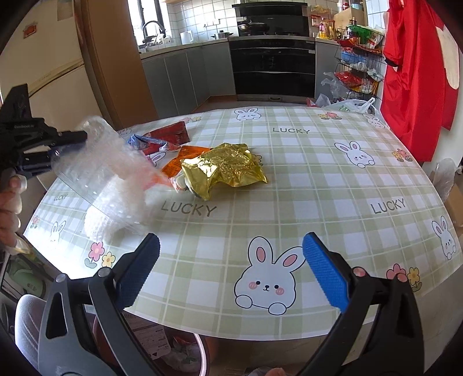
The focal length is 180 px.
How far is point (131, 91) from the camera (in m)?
0.804
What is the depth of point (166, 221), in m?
0.260
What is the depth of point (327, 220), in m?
0.225
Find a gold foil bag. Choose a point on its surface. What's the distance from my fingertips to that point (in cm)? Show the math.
Where the fingertips would meet: pixel (233, 234), depth ≈ 12.9 cm
Gold foil bag: pixel (229, 163), depth ≈ 28.6 cm
Ahead = object depth - fingertip depth = 28.6 - 12.9 = 15.7 cm
Right of the fingertips ≈ -0.6 cm
Down from the fingertips ≈ -7.1 cm
Distance = √(ahead² + right² + down²) = √(15.7² + (-0.6)² + (-7.1)²) = 17.2 cm
